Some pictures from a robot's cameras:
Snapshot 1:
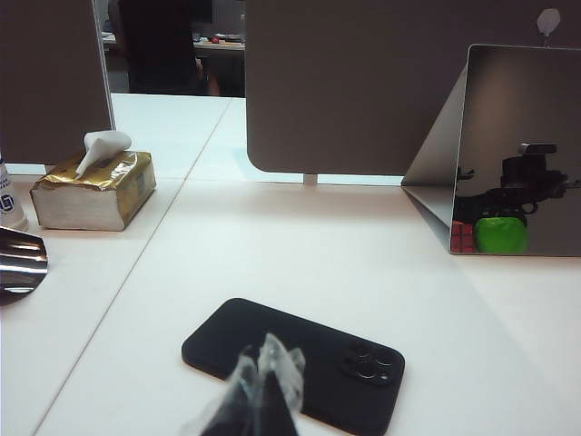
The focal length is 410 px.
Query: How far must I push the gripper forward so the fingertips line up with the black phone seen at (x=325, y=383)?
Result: 13.5 centimetres more.
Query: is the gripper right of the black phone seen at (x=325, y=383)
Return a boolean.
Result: False
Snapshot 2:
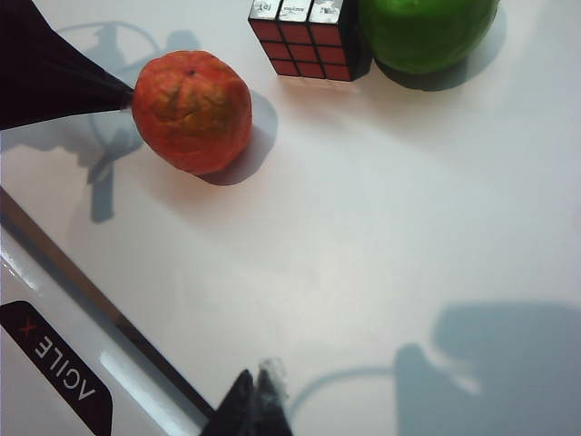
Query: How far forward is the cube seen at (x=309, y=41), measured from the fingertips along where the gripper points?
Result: 20.7 centimetres more.
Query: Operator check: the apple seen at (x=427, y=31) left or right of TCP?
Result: Confirmed: right.
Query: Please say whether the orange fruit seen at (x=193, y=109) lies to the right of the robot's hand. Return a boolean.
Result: False
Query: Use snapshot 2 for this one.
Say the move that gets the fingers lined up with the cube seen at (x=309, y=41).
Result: Adjust 1.3 centimetres right and 4.1 centimetres up.
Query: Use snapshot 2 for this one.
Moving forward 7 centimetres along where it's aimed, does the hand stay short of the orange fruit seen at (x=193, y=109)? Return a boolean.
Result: True
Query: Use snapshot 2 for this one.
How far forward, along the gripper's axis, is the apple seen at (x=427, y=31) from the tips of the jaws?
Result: 17.2 centimetres from the fingertips.
